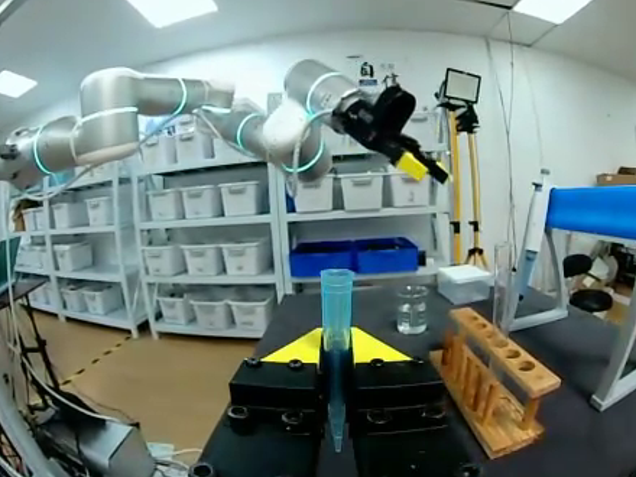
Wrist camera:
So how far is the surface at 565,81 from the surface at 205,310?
4.18 meters.
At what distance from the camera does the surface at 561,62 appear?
2.14 meters.
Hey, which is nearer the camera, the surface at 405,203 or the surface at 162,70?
The surface at 405,203.
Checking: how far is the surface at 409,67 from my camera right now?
2.32 meters.
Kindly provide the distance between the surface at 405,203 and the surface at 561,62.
2.73 meters.
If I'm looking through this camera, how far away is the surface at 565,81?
2.17 meters.
